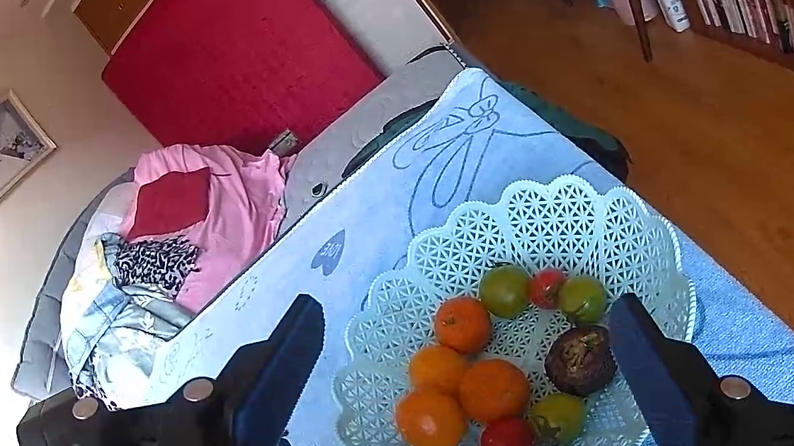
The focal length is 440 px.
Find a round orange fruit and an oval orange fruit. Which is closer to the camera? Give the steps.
Round orange fruit: at (430, 420), depth ≈ 20.9 cm
Oval orange fruit: at (461, 324), depth ≈ 26.1 cm
Compare the depths: 20.9 < 26.1
Closer to the camera: round orange fruit
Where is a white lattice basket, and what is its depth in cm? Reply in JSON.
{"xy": [610, 238], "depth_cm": 25.2}
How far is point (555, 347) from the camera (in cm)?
22.1
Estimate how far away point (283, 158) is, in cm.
237.6
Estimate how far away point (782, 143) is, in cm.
99.4
